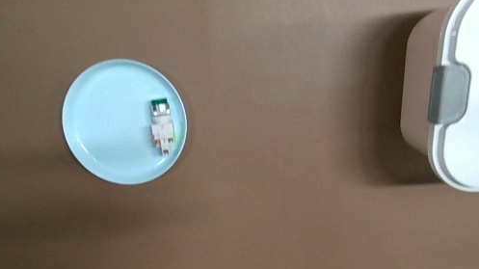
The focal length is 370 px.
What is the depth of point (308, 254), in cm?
63.9
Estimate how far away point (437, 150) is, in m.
0.435
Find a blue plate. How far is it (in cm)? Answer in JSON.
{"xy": [107, 123], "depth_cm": 56.5}
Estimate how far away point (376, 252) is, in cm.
63.8
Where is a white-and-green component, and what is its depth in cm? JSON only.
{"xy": [161, 127], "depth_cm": 53.5}
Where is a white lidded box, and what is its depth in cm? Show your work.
Position in the image: (478, 94)
Edge pixels: (458, 1), (458, 188)
Size in pixels = 188 − 1 = 187 px
Actual size ≈ 20.8 cm
Distance = focal length × actual size ÷ size in pixels = 370 × 20.8 ÷ 187 = 41.2 cm
